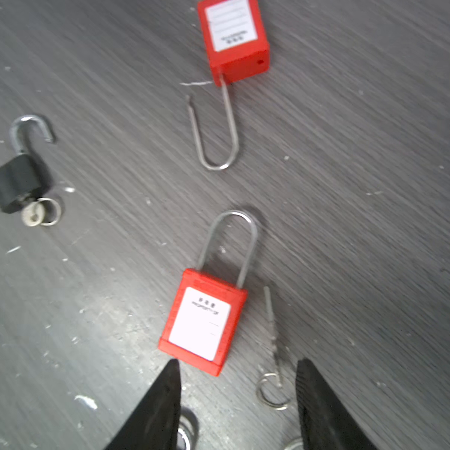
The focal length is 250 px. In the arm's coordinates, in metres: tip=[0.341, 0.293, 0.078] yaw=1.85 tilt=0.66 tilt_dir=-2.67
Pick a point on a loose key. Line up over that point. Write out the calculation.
Loose key: pixel (272, 327)
Where the gripper would land: (252, 332)
Offset right in the picture ≈ 0.012 m
Offset up in the picture ≈ 0.003 m
Picture right, in the arm's axes = (cos(yaw), sin(yaw)) = (cos(1.85), sin(1.85)) = (-0.276, 0.961)
Picture up, in the arm's axes = (-sin(yaw), cos(yaw)) = (-0.961, -0.276)
Move = offset right × picture right + offset up × picture up = 0.012 × (-0.276, 0.961) + 0.003 × (-0.961, -0.276) = (-0.006, 0.011) m
Goal = tip + move = (0.341, 0.293) + (-0.006, 0.011) = (0.335, 0.304) m
Distance to move = √((-0.006)² + 0.011²) = 0.013 m
Lined up already (within 0.02 m)? 0.013 < 0.02, so yes
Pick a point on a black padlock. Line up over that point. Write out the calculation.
Black padlock: pixel (19, 182)
Where the gripper would land: (252, 332)
Offset right in the picture ≈ -0.162 m
Offset up in the picture ≈ 0.093 m
Picture right, in the arm's axes = (cos(yaw), sin(yaw)) = (cos(1.85), sin(1.85)) = (-0.276, 0.961)
Picture up, in the arm's axes = (-sin(yaw), cos(yaw)) = (-0.961, -0.276)
Move = offset right × picture right + offset up × picture up = -0.162 × (-0.276, 0.961) + 0.093 × (-0.961, -0.276) = (-0.045, -0.181) m
Goal = tip + move = (0.341, 0.293) + (-0.045, -0.181) = (0.296, 0.112) m
Distance to move = √((-0.045)² + (-0.181)²) = 0.187 m
Lined up already (within 0.02 m)? 0.187 ≥ 0.02, so no
